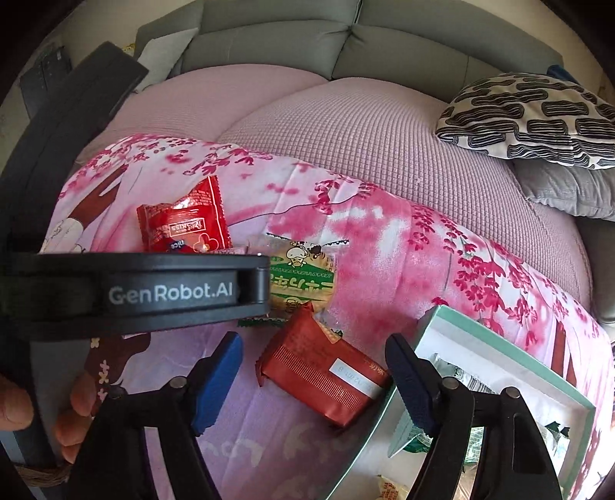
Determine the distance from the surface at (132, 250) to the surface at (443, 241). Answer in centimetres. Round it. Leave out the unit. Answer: 29
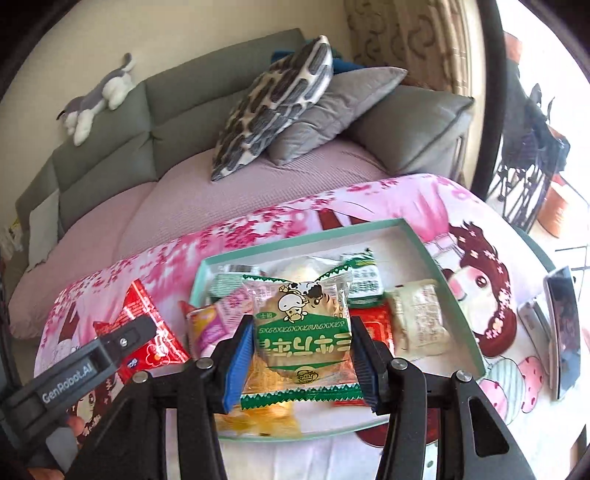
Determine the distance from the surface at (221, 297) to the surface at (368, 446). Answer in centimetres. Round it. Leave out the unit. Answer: 22
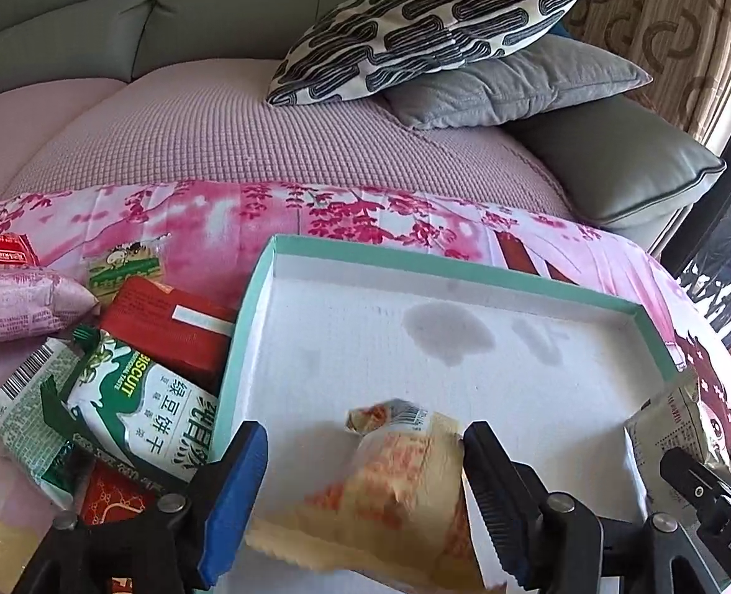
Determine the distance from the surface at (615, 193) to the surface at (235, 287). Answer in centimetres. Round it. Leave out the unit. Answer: 48
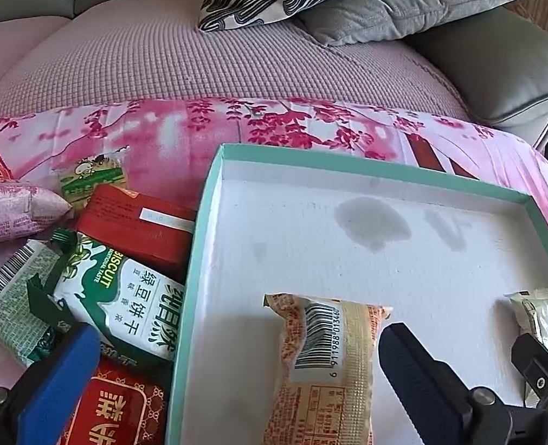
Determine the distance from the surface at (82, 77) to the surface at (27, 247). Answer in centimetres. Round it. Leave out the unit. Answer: 27
